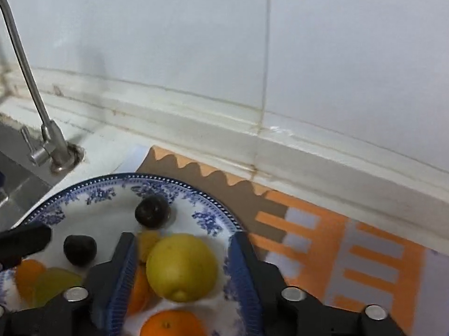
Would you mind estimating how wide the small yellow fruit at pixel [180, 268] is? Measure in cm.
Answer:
roughly 4.6 centimetres
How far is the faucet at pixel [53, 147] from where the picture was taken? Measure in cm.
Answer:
roughly 31.6 centimetres
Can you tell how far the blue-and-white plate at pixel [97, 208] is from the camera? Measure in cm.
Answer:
roughly 25.6 centimetres
